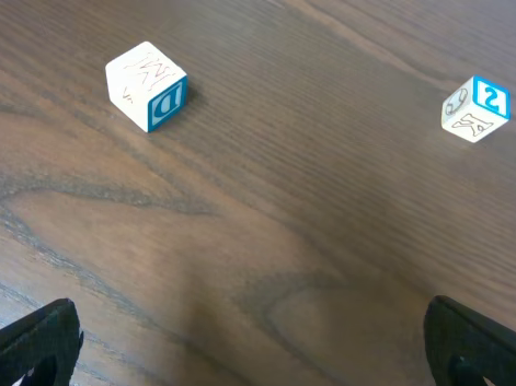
Could you tell me the side and height adjustment to line the gripper up with the block near (477,107)? I need it in cm. right 15.4 centimeters, then up 2.6 centimeters
how far in front of the tool tip is the block near (477,107), along the approach
I need it in cm. 17.0 centimeters
